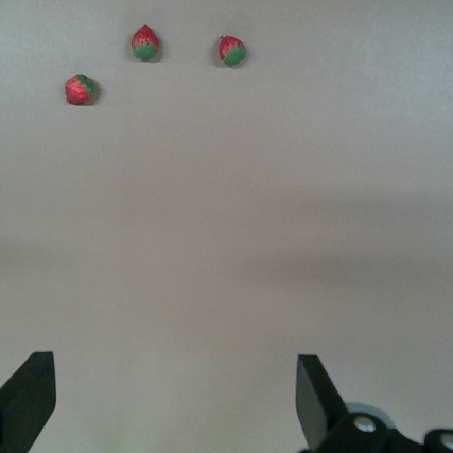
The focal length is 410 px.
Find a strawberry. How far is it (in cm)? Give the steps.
Location: (144, 41)
Opposite edges: (134, 33), (155, 54)
Apparent size = √((155 - 134)² + (54 - 33)²) = 30 px
Actual size ≈ 3.2 cm
Distance = focal length · actual size / apparent size = 410 · 3.2 / 30 = 43.7 cm
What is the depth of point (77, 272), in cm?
56.6
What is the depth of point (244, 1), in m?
0.483
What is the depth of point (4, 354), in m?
0.598
